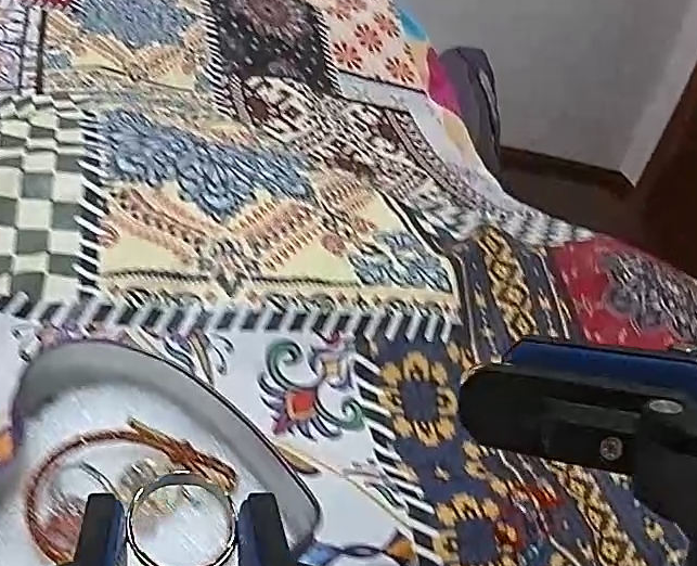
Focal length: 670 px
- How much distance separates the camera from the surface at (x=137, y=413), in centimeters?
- It's about 19.6 cm away.
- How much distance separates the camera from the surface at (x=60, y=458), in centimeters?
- It's about 17.0 cm away.
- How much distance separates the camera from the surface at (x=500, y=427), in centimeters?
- It's about 14.0 cm away.
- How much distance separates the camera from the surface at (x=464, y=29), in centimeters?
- It's about 173.0 cm away.
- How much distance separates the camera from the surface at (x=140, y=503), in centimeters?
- It's about 17.2 cm away.
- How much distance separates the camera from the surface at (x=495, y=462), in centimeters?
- It's about 28.8 cm away.
